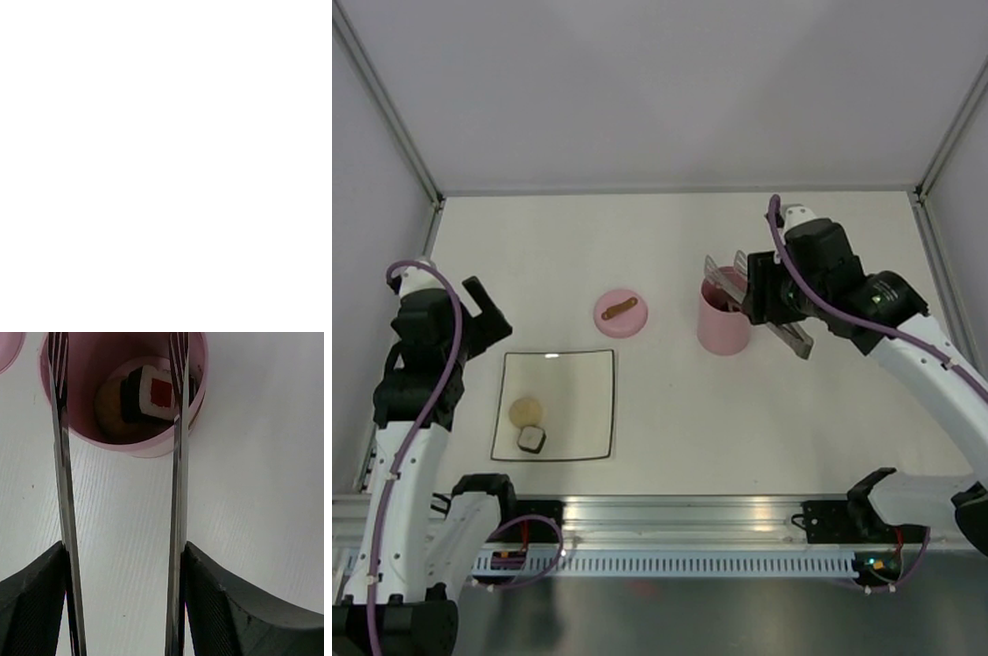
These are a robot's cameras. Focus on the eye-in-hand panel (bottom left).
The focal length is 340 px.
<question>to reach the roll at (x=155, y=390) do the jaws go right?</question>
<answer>yes</answer>
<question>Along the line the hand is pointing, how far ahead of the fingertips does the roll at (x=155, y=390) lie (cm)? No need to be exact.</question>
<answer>17</answer>
